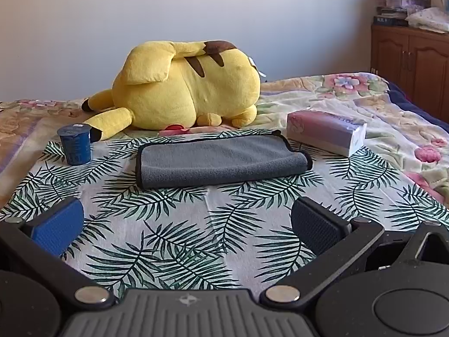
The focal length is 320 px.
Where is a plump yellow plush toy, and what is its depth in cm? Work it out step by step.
Pixel: (186, 93)
Opposite edges: (167, 41), (174, 125)
Apparent size = sqrt((174 - 167)^2 + (125 - 41)^2) = 84 px
Physical size: about 22.0 cm
Depth = focal length * physical size / apparent size = 320 * 22.0 / 84 = 83.8 cm
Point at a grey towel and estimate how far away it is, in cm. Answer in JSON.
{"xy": [221, 161], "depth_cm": 57.6}
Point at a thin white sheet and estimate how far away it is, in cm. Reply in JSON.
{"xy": [186, 240], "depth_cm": 38.6}
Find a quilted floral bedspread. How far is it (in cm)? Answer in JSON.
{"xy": [424, 172], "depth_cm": 52.8}
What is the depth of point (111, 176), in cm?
55.8
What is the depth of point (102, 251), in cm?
36.3
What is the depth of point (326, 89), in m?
1.095
